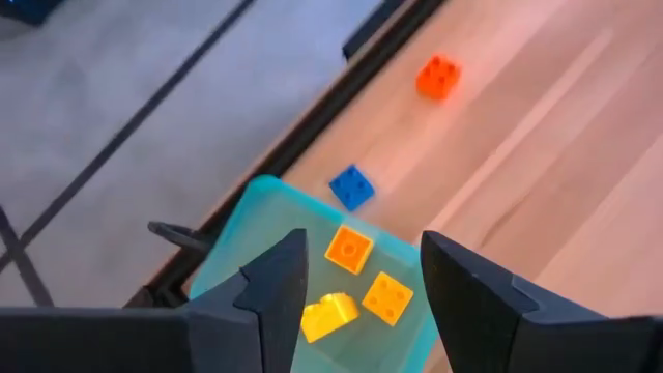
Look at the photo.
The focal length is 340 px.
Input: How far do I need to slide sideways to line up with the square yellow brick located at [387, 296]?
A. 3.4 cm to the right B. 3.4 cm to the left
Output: A
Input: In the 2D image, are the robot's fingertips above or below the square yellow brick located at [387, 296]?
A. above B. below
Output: A
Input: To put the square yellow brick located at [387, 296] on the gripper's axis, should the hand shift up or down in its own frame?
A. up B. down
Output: B
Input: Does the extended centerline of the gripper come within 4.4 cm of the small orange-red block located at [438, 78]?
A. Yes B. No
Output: B
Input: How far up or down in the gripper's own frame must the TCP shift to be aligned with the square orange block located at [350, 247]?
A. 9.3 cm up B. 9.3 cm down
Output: B
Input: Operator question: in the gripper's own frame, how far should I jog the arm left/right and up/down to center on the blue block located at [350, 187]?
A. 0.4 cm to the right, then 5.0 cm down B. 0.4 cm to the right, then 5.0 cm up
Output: A
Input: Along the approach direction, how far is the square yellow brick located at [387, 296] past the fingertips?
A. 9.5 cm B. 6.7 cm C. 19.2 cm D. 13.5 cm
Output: D
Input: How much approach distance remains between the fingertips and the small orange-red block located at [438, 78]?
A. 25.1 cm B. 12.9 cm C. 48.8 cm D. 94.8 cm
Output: A
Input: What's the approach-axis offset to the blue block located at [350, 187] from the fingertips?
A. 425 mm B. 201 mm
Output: B
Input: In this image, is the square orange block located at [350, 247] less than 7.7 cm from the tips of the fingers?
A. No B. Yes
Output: A
